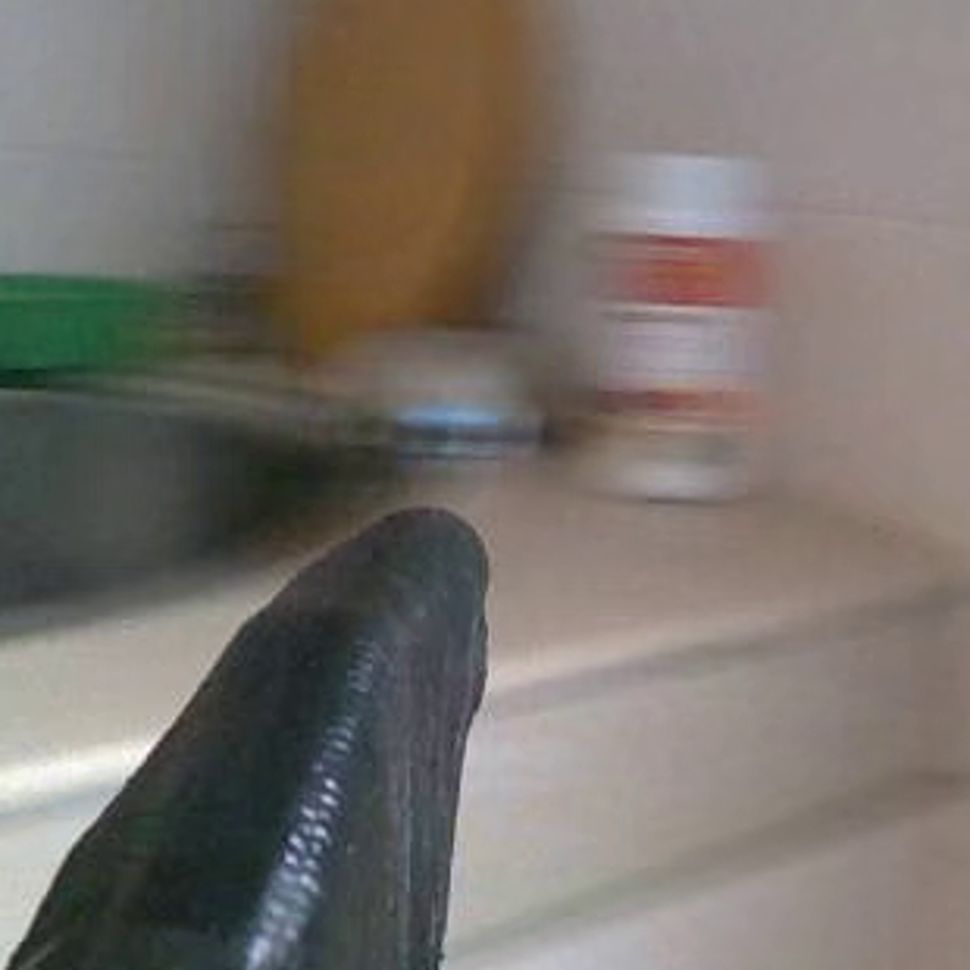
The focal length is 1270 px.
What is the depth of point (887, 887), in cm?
43.5
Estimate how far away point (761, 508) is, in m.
0.506
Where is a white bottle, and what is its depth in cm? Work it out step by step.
Pixel: (680, 223)
Edge pixels: (671, 499), (686, 158)
Apparent size = sqrt((686 - 671)^2 + (499 - 158)^2) = 341 px
Physical size: about 13.4 cm
Distance from the camera = focal length * physical size / apparent size = 1270 * 13.4 / 341 = 49.9 cm
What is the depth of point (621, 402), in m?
0.508
